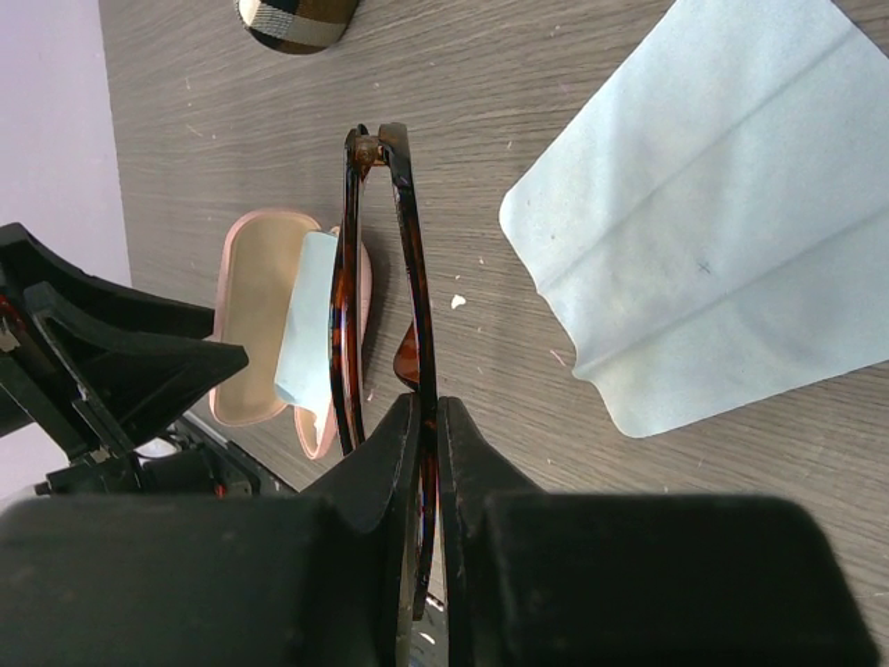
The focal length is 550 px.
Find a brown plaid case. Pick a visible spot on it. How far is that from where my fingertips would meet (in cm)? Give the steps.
Where the fingertips would meet: pixel (429, 405), depth ≈ 14.9 cm
Brown plaid case: pixel (292, 27), depth ≈ 28.9 cm
Forward = object depth - fingertip depth = 28.9 - 14.9 = 14.0 cm
Right of the fingertips ≈ -7.5 cm
Down from the fingertips ≈ -18.5 cm
Total distance = √(forward² + right² + down²) = √(14.0² + (-7.5)² + (-18.5)²) = 24.4 cm
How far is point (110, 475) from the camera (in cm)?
45.8
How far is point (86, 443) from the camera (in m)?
0.269
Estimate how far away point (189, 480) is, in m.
0.535
